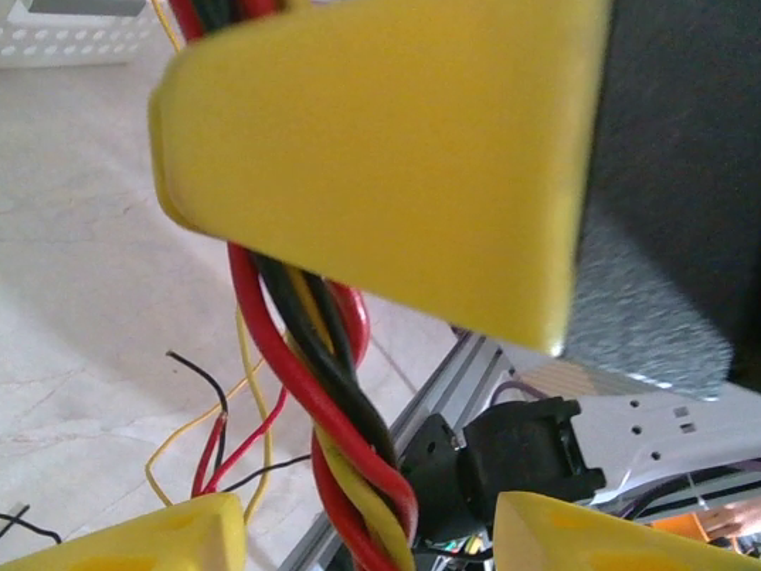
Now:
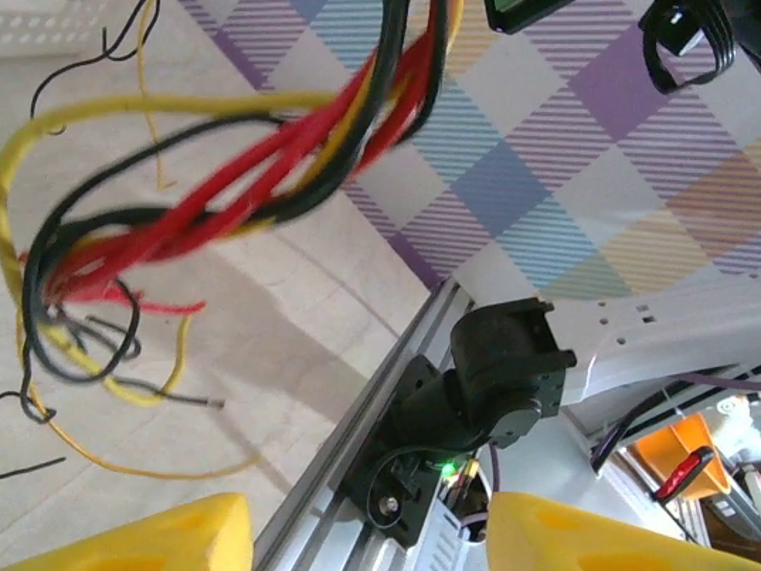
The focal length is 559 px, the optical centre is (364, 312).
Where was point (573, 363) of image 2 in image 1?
[602, 484]
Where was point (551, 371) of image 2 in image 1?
[574, 486]
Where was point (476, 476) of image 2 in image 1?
[477, 556]
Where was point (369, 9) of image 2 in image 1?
hidden
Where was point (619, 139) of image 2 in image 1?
hidden
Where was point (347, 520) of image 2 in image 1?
out of view
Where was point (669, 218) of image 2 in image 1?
hidden
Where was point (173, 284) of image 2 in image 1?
[188, 327]
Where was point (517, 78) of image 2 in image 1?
hidden
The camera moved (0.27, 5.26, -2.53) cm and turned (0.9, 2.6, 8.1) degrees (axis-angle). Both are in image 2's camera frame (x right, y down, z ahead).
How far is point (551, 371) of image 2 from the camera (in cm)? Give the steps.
Same point in image 1: (574, 486)
Lens distortion: small
Corrected for the turn = (574, 486) rotated by (-0.9, -2.6, -8.1) degrees = (569, 463)
Shift in y = 463 - 371 = 92 px
Pixels from centre = 463 - 312 = 151 px
Depth = (focal length * move down - pixels from centre * move ahead) / shift = (559 * 5.26 - 151 * (-2.53)) / 92 = (2940.34 - (-382.03)) / 92 = 3322.37 / 92 = 36.1 cm
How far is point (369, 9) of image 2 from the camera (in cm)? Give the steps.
Same point in image 1: hidden, so can't triangulate
Depth by eye: about 65.0 cm
